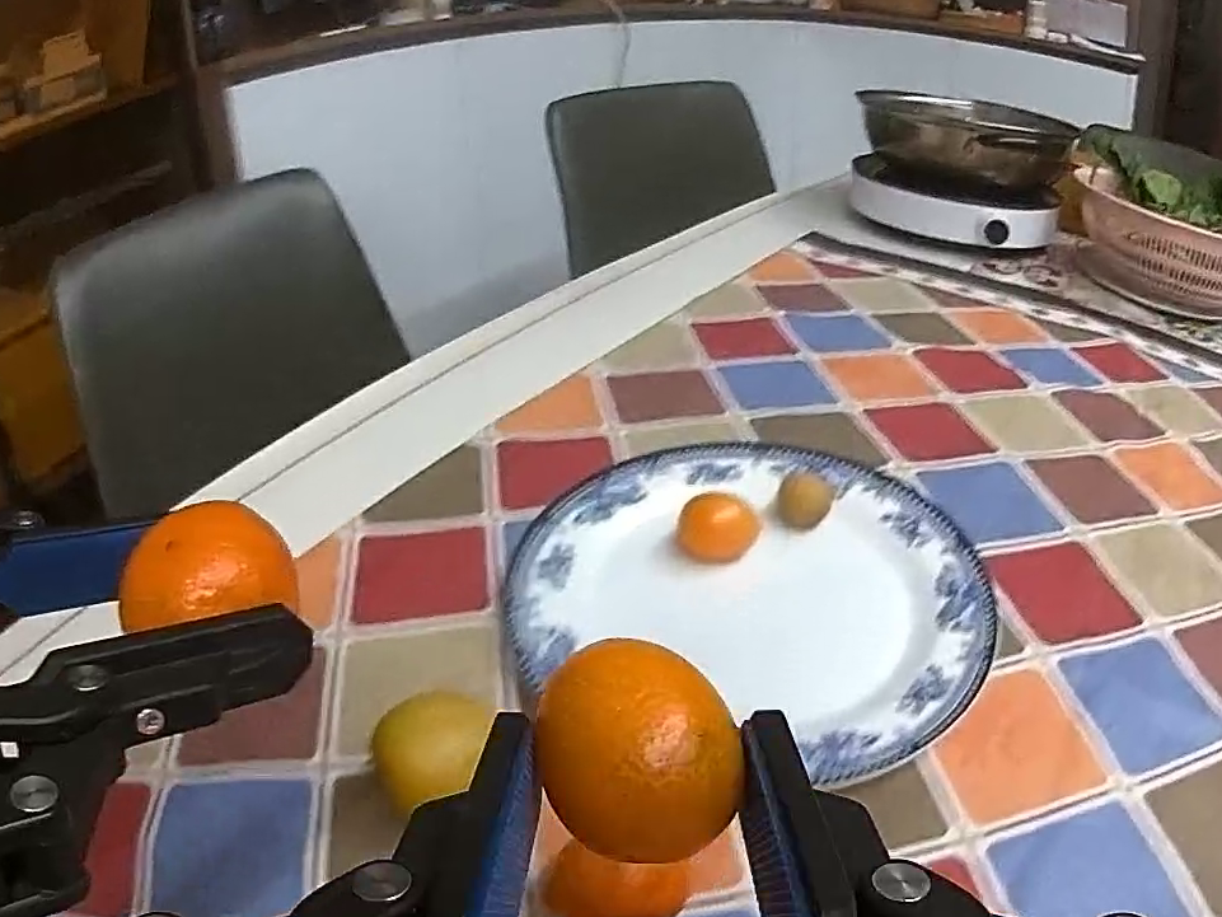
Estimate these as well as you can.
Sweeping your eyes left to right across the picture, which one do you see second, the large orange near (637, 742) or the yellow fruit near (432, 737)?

the large orange

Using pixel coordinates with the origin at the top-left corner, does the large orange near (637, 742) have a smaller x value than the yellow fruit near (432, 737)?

no

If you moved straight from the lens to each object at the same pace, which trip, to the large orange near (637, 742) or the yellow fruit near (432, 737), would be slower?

the yellow fruit

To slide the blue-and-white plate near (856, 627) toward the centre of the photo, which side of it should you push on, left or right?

right

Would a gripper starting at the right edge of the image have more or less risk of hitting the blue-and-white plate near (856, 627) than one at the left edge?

more

